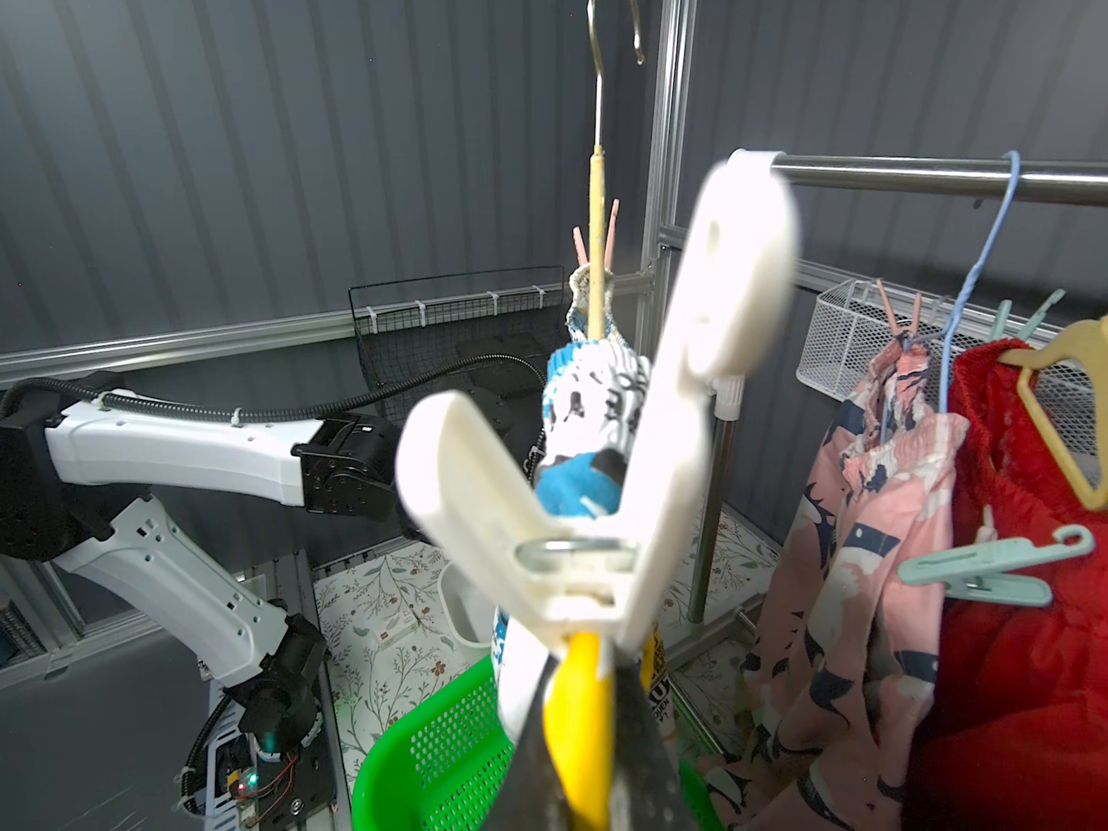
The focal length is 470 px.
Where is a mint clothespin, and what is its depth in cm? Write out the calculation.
Location: (992, 562)
Opposite edges: (993, 540), (1004, 604)
Span in pixels = √((1004 - 993)² + (604 - 540)²) = 65 px
Actual span ≈ 3.0 cm
Distance = focal length · actual span / span in pixels = 470 · 3.0 / 65 = 21.7 cm
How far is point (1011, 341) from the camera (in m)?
0.365
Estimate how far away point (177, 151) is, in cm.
55.2
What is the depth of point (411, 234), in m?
0.724
